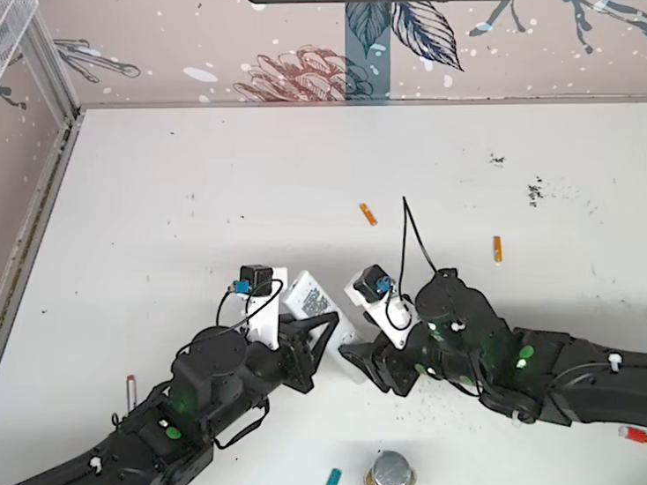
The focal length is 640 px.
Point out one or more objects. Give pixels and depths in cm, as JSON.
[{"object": "silver metal binder clip", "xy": [390, 477], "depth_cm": 70.7}]
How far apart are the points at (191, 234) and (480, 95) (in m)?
0.622
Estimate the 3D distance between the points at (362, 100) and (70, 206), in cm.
58.1
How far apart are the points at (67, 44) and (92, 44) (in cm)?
4.3
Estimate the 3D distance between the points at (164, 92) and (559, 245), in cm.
79.4
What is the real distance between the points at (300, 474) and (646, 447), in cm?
45.0
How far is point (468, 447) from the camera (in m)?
0.843
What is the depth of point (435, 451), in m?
0.839
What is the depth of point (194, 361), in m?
0.621
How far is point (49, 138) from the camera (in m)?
1.266
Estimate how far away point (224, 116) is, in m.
1.257
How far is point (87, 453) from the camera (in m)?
0.566
